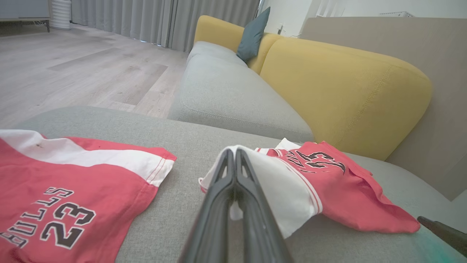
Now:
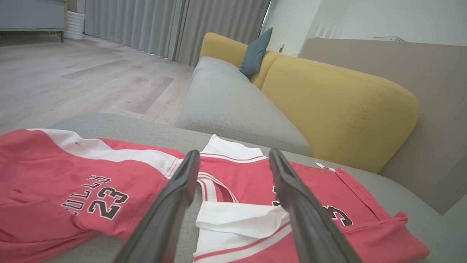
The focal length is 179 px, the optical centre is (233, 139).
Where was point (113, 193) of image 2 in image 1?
[75, 210]
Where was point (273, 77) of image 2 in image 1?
[272, 61]
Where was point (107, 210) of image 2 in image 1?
[65, 235]
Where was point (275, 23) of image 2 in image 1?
[272, 3]
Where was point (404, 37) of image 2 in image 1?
[411, 13]
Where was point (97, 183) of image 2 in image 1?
[55, 198]
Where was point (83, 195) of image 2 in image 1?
[36, 216]
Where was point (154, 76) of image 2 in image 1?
[146, 65]
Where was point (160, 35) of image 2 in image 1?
[151, 21]
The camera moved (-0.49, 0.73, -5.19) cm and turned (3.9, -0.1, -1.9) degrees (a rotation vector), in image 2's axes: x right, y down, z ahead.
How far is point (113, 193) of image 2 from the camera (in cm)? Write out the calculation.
In image 1: (75, 210)
Lens distortion: too large to triangulate
Estimated depth ≈ 19.8 cm
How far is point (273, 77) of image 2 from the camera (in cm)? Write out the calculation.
In image 1: (272, 61)
Lens distortion: small
Without the rotation = (272, 61) rotated by (-3.9, 0.1, 1.9) degrees = (274, 76)
Disparity in x = 274 − 273 = 1 px, too small to triangulate
Estimated depth ≈ 146.5 cm
